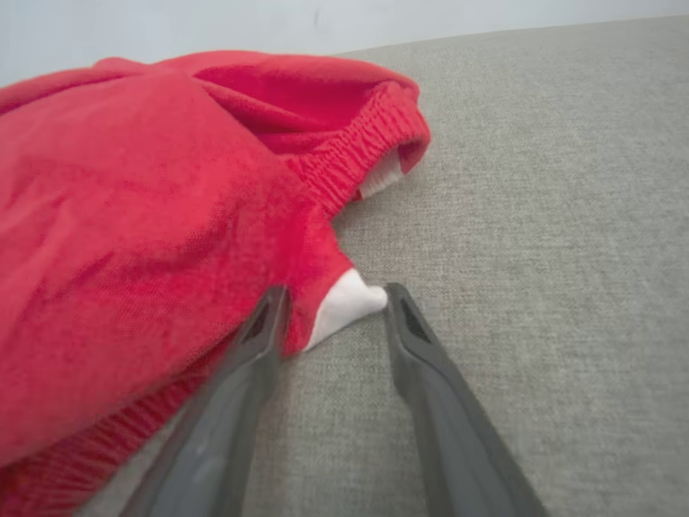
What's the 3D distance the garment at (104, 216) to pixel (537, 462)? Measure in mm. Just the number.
113
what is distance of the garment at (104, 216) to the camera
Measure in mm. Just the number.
84
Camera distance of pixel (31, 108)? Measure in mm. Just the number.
104
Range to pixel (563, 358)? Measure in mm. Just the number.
85
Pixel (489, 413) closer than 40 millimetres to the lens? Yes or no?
no
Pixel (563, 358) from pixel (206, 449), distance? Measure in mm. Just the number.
84
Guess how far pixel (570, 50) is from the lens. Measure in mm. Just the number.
205
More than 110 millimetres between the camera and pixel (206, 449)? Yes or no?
no
